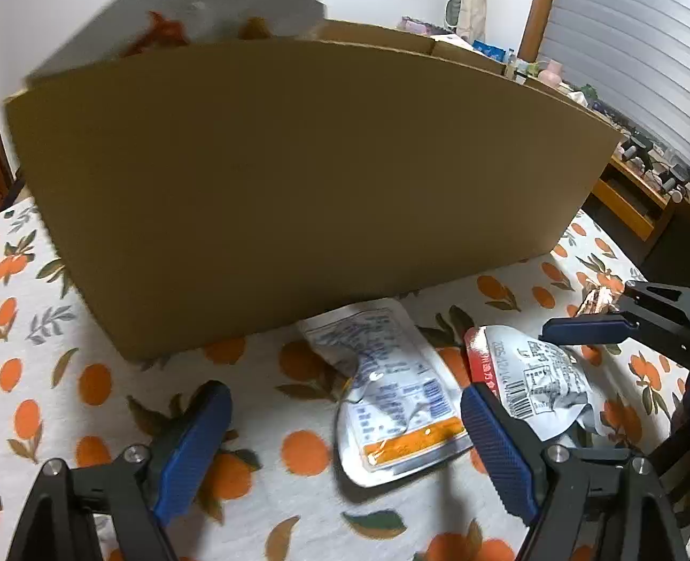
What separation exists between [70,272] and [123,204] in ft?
0.110

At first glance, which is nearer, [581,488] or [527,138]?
[581,488]

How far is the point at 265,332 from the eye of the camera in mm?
149

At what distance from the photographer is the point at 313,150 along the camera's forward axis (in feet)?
0.283

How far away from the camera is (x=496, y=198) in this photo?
0.142 metres

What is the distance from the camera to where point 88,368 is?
0.116 metres

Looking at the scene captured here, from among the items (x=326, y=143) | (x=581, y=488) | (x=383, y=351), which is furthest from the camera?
(x=383, y=351)

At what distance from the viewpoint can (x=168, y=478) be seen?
0.199 ft

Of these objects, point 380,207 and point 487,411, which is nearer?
point 487,411

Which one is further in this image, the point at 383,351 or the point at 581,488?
the point at 383,351

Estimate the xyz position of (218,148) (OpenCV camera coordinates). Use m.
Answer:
(-0.032, -0.034, 0.074)

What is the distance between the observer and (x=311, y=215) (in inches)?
4.18

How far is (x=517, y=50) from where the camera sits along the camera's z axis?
53.38 inches

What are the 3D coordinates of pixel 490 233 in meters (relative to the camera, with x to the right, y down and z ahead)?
(0.079, -0.026, 0.166)

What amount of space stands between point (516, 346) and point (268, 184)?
134 mm

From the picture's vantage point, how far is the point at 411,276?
0.166m

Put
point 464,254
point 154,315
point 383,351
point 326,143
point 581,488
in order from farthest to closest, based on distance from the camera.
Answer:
point 464,254 > point 383,351 > point 154,315 > point 326,143 > point 581,488

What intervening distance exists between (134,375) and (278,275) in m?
0.082

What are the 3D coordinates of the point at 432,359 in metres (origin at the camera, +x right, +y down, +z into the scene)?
(0.041, 0.036, 0.145)

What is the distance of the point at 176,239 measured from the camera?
89 mm

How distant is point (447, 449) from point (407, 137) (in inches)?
4.57

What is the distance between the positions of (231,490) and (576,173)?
9.44 inches

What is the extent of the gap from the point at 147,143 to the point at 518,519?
186 millimetres
